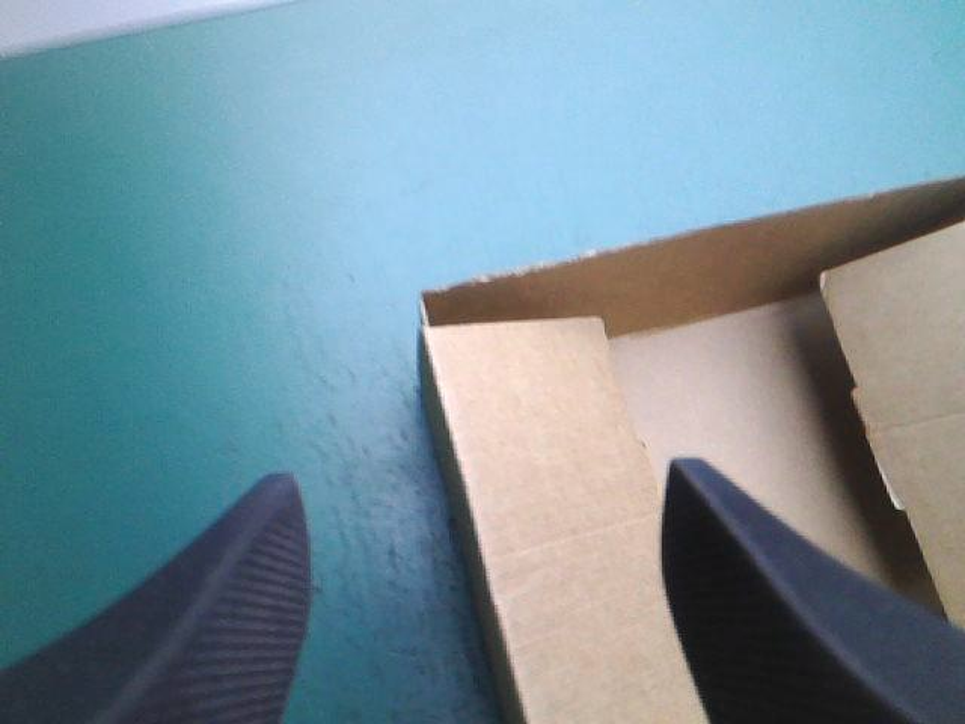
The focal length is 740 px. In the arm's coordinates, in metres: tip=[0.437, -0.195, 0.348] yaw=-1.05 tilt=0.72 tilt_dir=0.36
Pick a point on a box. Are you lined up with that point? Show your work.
Box: pixel (578, 373)
Going straight down, the gripper lands at: (408, 573)
Gap right in the image: about 0.070 m
Gap up in the image: about 0.080 m
Image right, in the arm's axes = (cos(yaw), sin(yaw)) = (cos(-1.05), sin(-1.05)) = (0.498, -0.867)
Image up, in the arm's axes = (-sin(yaw), cos(yaw)) = (0.867, 0.498)
Move = gap right * image right + gap up * image up = 0.070 * (0.498, -0.867) + 0.080 * (0.867, 0.498) = (0.104, -0.021) m
New position = tip + move = (0.437, -0.195) + (0.104, -0.021) = (0.541, -0.216) m
Length of the move = sqrt(0.104^2 + (-0.021)^2) = 0.106 m
Lined up (within 0.02 m)? 0.106 >= 0.02, so no
